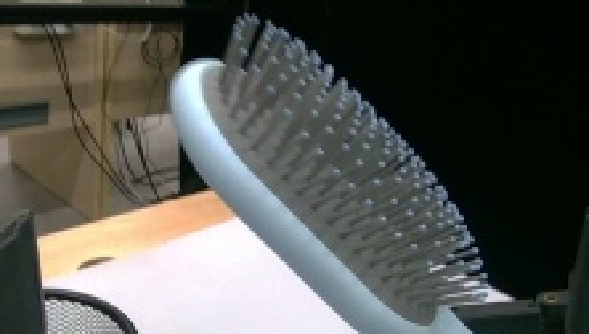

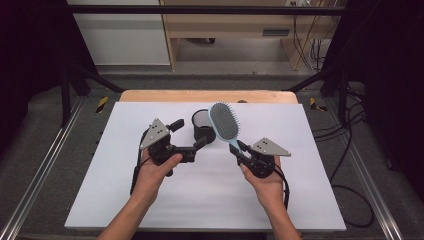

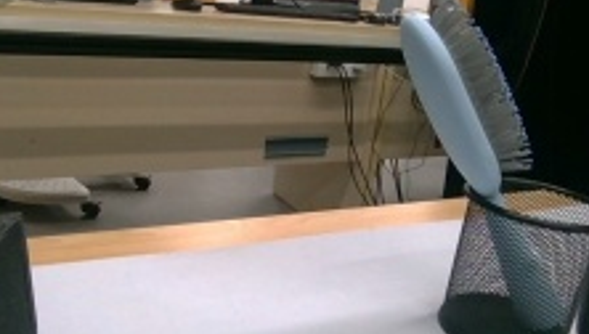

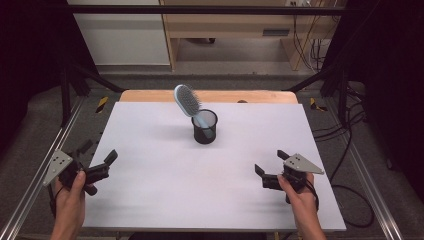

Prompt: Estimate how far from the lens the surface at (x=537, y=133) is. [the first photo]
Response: ~1.20 meters

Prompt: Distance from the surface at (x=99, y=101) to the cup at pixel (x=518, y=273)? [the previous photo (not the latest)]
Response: ~1.25 meters

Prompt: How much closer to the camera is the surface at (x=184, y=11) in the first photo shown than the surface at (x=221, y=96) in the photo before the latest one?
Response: 0.22 meters

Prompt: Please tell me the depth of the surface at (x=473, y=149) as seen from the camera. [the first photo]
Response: ~1.31 meters

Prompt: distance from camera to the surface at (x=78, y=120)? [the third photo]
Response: ~1.40 meters

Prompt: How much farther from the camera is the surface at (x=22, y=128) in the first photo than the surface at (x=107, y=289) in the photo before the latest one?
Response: 1.07 meters

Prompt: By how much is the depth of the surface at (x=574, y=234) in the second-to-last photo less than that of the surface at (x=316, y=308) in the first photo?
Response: 0.12 meters

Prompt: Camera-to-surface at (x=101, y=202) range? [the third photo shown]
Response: ~2.09 meters

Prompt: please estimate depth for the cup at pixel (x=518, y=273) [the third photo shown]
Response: ~0.36 meters

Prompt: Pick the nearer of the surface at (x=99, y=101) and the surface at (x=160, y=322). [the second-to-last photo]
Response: The surface at (x=160, y=322)

